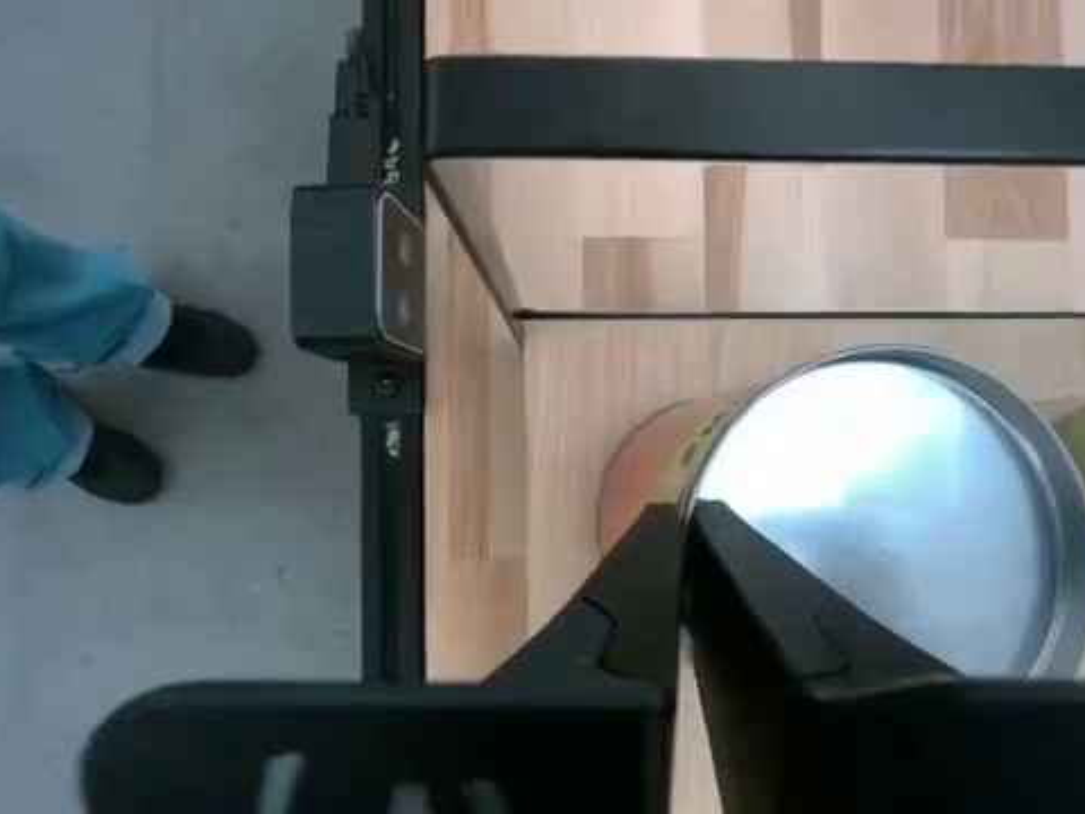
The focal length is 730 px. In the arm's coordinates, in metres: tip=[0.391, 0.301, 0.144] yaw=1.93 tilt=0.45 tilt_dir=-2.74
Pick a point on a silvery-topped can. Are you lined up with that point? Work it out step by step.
Silvery-topped can: pixel (889, 509)
Where the gripper would land: (655, 501)
Gap right in the image: about 0.034 m
Gap up in the image: about 0.003 m
Image right, in the arm's axes = (cos(yaw), sin(yaw)) = (cos(1.93), sin(1.93)) = (-0.352, 0.936)
Image up, in the arm's axes = (-sin(yaw), cos(yaw)) = (-0.936, -0.352)
Move = gap right * image right + gap up * image up = 0.034 * (-0.352, 0.936) + 0.003 * (-0.936, -0.352) = (-0.015, 0.031) m
Target = tip + move = (0.391, 0.301) + (-0.015, 0.031) = (0.376, 0.332) m
Distance to move = sqrt((-0.015)^2 + 0.031^2) = 0.034 m
Lined up (within 0.02 m)? 0.034 >= 0.02, so no
